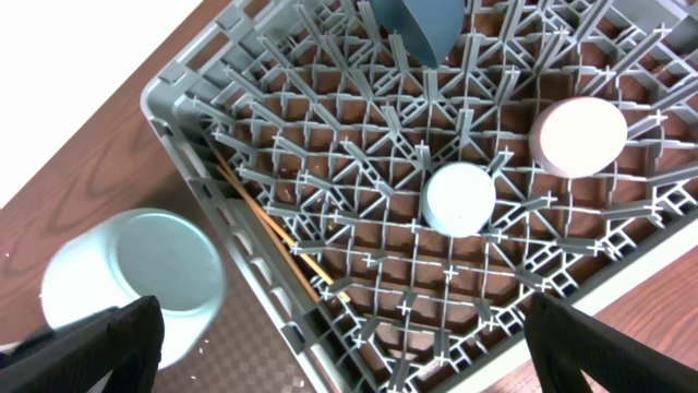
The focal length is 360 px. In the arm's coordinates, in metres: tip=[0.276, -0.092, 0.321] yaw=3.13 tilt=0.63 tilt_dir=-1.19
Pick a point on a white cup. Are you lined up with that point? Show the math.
White cup: pixel (144, 254)
Spot straight below the gripper: (421, 266)
Offset right in the image ~ -0.173 m
Offset up in the image ~ 0.014 m
Image right, in the arm's axes = (cos(yaw), sin(yaw)) = (cos(3.13), sin(3.13)) = (-1.000, 0.012)
Image up, in the arm's axes = (-sin(yaw), cos(yaw)) = (-0.012, -1.000)
Move = offset right * image right + offset up * image up = -0.173 * (-1.000, 0.012) + 0.014 * (-0.012, -1.000) = (0.173, -0.016) m
Goal = tip + move = (0.276, -0.092) + (0.173, -0.016) = (0.449, -0.108) m
Length of the move = sqrt(0.173**2 + (-0.016)**2) = 0.174 m
Lined up (within 0.02 m)? 0.174 >= 0.02, so no
